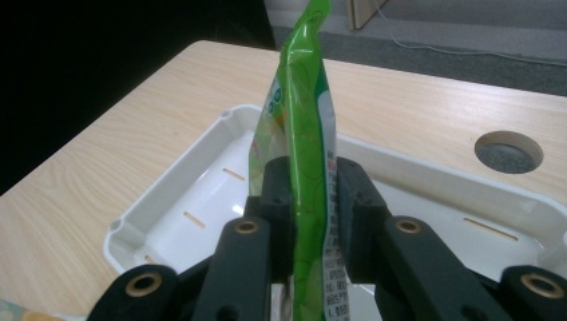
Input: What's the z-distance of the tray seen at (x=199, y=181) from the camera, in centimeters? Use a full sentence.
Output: The distance between the lens and the tray seen at (x=199, y=181) is 32.7 cm.
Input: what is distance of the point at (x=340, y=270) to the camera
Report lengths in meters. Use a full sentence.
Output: The depth of the point at (x=340, y=270) is 0.085 m.
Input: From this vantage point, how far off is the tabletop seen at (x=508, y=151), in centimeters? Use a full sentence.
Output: Measured from the camera, the tabletop seen at (x=508, y=151) is 27.2 cm away.
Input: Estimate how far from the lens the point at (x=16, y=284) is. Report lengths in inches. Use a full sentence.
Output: In this image, the depth of the point at (x=16, y=284) is roughly 12.4 in.
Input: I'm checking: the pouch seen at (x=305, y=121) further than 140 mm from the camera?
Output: Nope.
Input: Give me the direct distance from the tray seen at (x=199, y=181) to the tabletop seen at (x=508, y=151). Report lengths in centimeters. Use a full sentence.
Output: The distance of the tray seen at (x=199, y=181) from the tabletop seen at (x=508, y=151) is about 31.3 cm.
